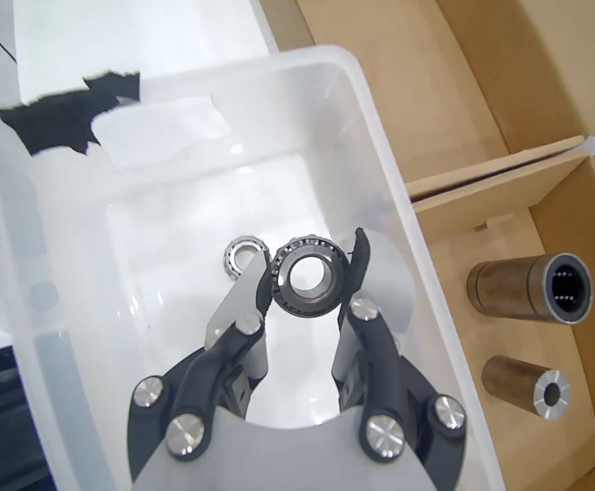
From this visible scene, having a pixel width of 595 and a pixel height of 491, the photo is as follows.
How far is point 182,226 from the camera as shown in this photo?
21.3 centimetres

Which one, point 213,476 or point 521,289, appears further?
point 521,289

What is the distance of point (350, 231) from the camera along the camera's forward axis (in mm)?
198

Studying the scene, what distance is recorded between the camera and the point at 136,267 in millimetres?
203

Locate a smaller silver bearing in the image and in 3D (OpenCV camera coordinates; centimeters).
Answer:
[239,255], at (-4.6, 0.8, 20.6)

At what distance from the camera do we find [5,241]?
0.111 metres

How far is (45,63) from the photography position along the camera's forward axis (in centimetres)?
21.6

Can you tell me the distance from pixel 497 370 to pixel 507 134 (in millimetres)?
226

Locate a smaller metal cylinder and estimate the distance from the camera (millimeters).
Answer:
[525,387], 187 millimeters

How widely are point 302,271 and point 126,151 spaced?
5.77 inches

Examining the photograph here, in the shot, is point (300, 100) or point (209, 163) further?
point (209, 163)

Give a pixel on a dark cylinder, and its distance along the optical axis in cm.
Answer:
(527, 293), 18.0 cm

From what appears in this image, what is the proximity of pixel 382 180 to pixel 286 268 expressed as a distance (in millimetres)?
73

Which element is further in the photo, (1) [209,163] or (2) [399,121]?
(2) [399,121]

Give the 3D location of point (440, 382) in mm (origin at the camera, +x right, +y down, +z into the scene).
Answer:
(80, 77, 144)

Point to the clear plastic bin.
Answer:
(383,153)

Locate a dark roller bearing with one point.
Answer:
(310, 279)

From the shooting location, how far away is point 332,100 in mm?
164

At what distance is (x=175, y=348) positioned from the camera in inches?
7.80

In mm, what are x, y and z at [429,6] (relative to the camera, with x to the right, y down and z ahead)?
(143, -262, 276)

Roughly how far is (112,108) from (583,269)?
31.2cm

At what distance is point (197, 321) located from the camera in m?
0.203
